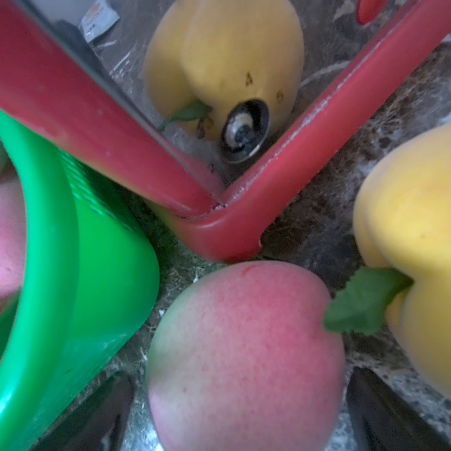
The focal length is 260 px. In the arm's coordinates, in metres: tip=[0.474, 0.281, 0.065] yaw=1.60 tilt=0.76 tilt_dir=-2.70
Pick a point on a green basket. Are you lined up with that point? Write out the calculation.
Green basket: at (91, 287)
Spot straight below the gripper: (243, 383)
Offset right in the image ≈ -0.061 m
Offset up in the image ≈ 0.031 m
Image right, in the arm's axes = (cos(yaw), sin(yaw)) = (cos(1.60), sin(1.60)) = (-0.029, 1.000)
Image up, in the arm's axes = (-sin(yaw), cos(yaw)) = (-1.000, -0.029)
Move = offset right × image right + offset up × image up = -0.061 × (-0.029, 1.000) + 0.031 × (-1.000, -0.029) = (-0.029, -0.062) m
Target = tip + move = (0.474, 0.281) + (-0.029, -0.062) = (0.445, 0.219) m
Distance to move = √((-0.029)² + (-0.062)²) = 0.068 m
Lined up (within 0.02 m)? 0.068 ≥ 0.02, so no
